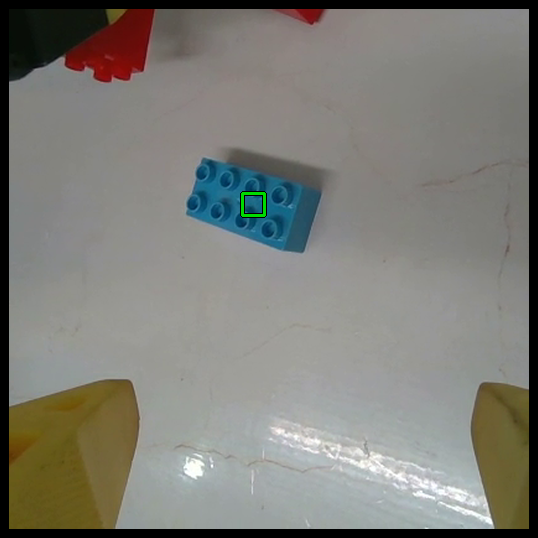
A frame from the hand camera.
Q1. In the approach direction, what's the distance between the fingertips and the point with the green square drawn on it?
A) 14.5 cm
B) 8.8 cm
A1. A) 14.5 cm

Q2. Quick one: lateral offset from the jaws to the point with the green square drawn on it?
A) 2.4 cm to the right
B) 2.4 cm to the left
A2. B) 2.4 cm to the left

